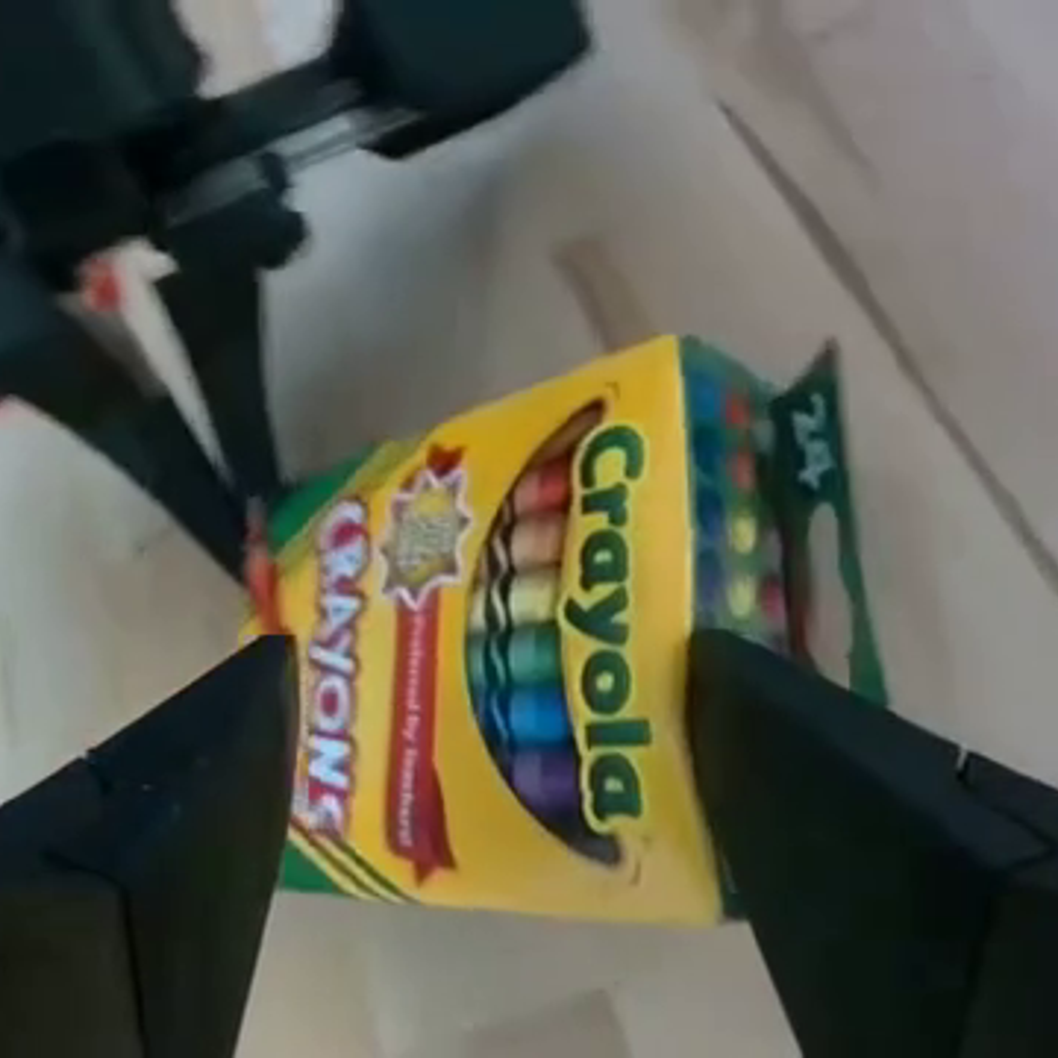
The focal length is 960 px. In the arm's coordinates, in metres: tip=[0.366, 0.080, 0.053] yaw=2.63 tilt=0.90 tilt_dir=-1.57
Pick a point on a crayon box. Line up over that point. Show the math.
Crayon box: pixel (521, 683)
Where the gripper would land: (544, 702)
Error right in the picture ≈ -0.004 m
Error up in the picture ≈ 0.003 m
Picture right, in the arm's axes = (cos(yaw), sin(yaw)) = (cos(2.63), sin(2.63)) = (-0.872, 0.490)
Picture up, in the arm's axes = (-sin(yaw), cos(yaw)) = (-0.490, -0.872)
Move = error right * picture right + error up * picture up = -0.004 * (-0.872, 0.490) + 0.003 * (-0.490, -0.872) = (0.002, -0.005) m
Target = tip + move = (0.366, 0.080) + (0.002, -0.005) = (0.368, 0.075) m
Length of the move = sqrt(0.002^2 + (-0.005)^2) = 0.005 m
Lined up before moving (within 0.02 m)? 0.005 < 0.02, so yes
